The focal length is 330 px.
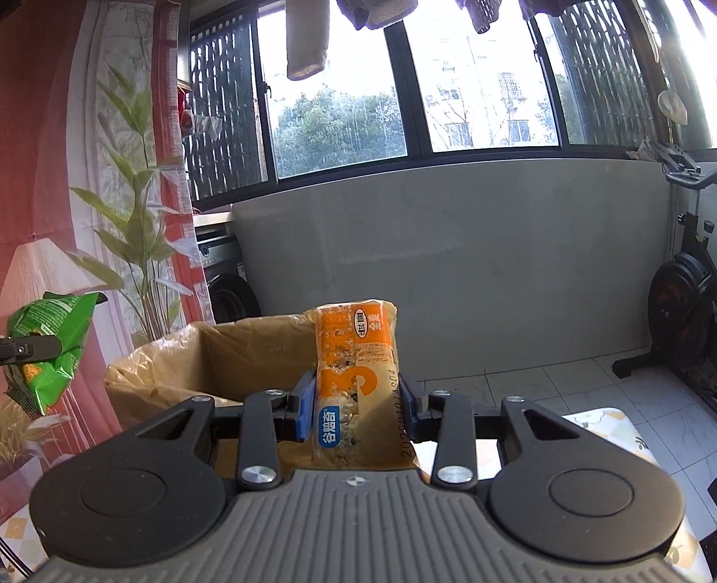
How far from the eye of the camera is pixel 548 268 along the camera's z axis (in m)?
1.314

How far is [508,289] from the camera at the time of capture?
137.5 cm

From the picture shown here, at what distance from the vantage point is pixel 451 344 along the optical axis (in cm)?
148.9

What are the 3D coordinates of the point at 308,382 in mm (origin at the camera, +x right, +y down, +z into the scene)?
(-17, 31, 117)

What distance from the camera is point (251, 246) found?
1.537 m

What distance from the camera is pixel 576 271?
1.288 meters

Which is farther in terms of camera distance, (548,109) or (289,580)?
(548,109)

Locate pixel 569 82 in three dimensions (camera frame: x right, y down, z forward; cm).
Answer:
(110.7, -110.6, 119.7)

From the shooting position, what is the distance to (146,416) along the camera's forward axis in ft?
0.836

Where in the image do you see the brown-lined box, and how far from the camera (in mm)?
[214, 358], 452 mm

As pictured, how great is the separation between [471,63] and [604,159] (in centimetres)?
78.0

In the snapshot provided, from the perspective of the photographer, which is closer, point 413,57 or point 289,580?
point 289,580

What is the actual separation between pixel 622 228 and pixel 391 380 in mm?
1670

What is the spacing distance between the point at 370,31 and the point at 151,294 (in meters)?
1.568

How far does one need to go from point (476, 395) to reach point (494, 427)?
4.614 ft

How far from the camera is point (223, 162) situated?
165.9 cm

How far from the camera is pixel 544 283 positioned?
1.335 m

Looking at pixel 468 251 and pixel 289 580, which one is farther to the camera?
pixel 468 251
